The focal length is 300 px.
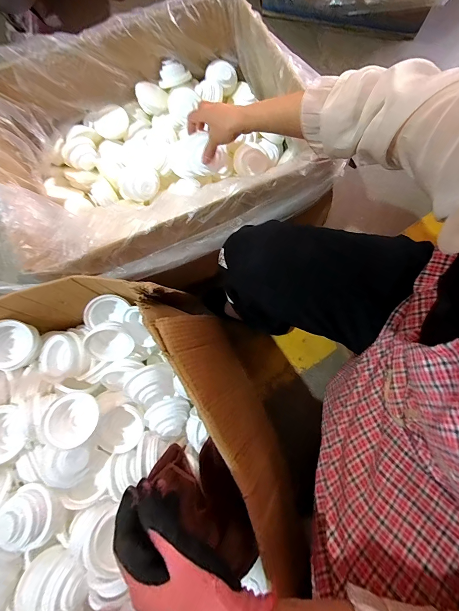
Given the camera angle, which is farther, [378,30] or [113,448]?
[378,30]

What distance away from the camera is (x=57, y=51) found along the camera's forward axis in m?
0.555

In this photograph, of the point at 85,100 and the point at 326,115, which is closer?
the point at 326,115

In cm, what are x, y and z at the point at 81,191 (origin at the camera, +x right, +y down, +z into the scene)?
(-34.7, -28.2, 71.9)

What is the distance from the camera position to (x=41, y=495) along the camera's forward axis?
49.3cm

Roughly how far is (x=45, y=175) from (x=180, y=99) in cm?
35.2

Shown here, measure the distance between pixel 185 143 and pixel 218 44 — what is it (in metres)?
0.265

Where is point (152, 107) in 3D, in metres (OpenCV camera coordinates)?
(-0.179, -0.473, 0.664)

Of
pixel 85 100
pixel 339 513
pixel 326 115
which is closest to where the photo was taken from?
pixel 326 115

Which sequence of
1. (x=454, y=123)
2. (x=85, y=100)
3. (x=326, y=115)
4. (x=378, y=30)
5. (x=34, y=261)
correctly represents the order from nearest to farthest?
(x=454, y=123) < (x=326, y=115) < (x=34, y=261) < (x=85, y=100) < (x=378, y=30)

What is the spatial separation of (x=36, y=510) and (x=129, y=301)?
0.303 metres

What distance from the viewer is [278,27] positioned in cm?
91.7

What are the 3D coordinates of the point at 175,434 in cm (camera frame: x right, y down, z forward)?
(-8.3, 20.0, 53.5)

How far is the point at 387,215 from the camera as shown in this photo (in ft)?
2.669

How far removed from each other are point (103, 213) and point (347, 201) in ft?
2.075

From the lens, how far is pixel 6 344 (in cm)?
54.8

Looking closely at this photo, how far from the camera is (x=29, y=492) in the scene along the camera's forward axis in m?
0.487

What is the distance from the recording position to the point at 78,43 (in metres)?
0.555

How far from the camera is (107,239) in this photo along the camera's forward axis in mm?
499

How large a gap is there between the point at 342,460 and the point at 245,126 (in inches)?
19.07

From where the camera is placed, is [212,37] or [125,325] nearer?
[125,325]

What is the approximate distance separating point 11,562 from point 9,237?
460 mm

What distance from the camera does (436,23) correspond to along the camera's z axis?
866mm
